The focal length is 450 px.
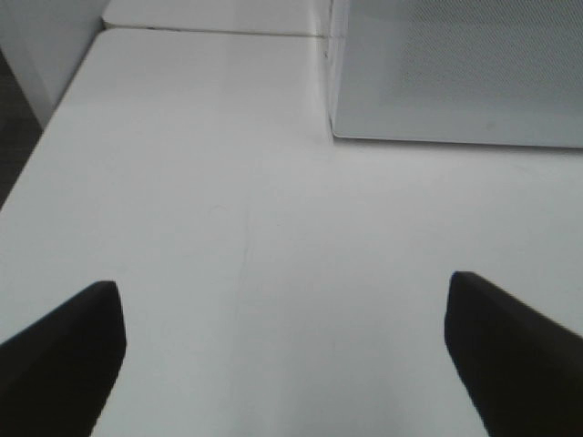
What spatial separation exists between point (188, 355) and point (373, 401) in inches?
5.99

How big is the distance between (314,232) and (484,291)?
356 millimetres

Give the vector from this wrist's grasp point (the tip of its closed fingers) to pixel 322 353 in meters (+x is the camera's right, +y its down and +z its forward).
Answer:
(0.027, 0.097, 0.255)

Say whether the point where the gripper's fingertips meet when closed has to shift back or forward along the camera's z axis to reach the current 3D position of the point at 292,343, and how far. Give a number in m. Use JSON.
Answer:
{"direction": "forward", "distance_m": 0.260}

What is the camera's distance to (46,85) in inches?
22.15

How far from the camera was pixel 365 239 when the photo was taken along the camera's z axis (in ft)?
1.494

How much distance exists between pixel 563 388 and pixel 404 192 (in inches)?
17.04

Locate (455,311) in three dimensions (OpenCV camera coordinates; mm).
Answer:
(43, 29, 117)

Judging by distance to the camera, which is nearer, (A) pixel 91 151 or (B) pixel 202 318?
(B) pixel 202 318

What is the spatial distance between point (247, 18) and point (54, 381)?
74.0 centimetres

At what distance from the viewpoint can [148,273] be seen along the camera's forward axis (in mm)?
422

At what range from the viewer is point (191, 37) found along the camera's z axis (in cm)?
70.4

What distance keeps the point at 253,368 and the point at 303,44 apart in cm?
50.7

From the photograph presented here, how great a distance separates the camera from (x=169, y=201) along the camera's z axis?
1.582ft

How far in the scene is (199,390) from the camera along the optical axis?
354mm

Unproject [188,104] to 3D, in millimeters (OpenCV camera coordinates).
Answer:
(-134, -125, 595)

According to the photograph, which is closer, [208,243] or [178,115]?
[208,243]

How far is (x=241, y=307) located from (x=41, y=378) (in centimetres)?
32.5

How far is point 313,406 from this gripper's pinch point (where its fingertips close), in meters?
0.261

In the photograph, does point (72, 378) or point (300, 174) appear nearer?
point (72, 378)

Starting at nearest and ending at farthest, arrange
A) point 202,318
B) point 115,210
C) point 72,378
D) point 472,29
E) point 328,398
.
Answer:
1. point 72,378
2. point 328,398
3. point 202,318
4. point 472,29
5. point 115,210

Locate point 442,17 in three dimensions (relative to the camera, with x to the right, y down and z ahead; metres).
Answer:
(0.141, -0.167, 0.419)

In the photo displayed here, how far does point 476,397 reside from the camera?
0.353ft

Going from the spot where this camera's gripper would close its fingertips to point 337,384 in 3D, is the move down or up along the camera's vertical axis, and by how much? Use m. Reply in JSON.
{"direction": "down", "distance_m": 0.116}

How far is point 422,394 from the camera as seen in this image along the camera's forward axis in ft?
1.169

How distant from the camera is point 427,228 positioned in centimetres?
46.6

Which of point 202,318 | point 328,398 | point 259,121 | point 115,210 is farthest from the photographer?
point 259,121
